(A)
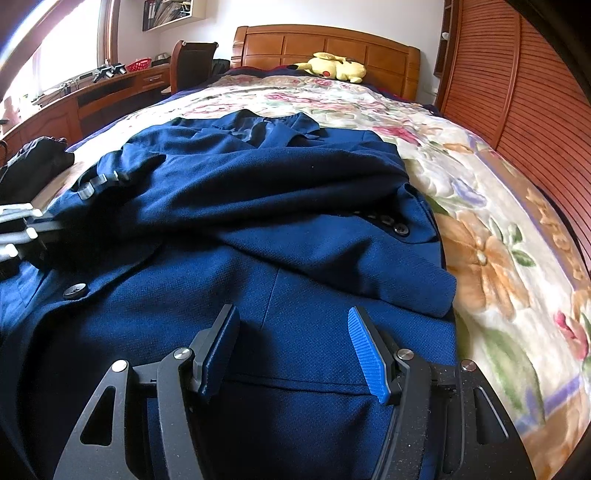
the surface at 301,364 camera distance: 10.1cm
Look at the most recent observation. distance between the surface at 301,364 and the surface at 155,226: 13.2cm
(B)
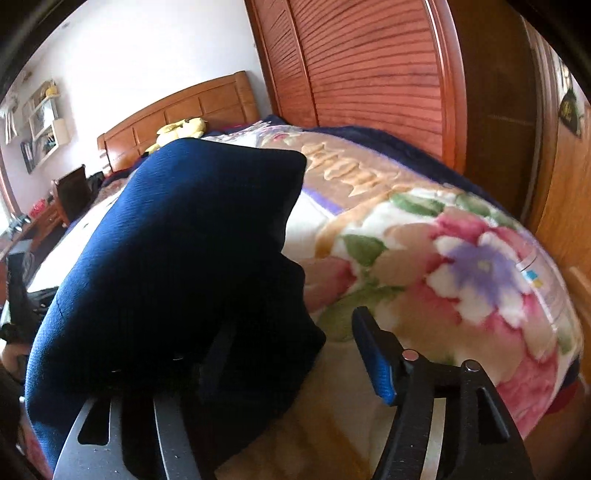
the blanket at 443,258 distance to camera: 15.5cm
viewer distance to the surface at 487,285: 12.3cm
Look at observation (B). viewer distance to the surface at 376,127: 46.3cm
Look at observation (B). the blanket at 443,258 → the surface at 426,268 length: 2.0cm
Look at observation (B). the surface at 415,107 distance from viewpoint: 31.8cm
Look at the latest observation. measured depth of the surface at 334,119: 65.4cm
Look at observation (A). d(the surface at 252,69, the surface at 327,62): 54.2cm
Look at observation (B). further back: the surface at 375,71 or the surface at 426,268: the surface at 375,71
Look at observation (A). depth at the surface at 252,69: 124.1cm
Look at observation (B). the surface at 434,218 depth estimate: 19.6cm
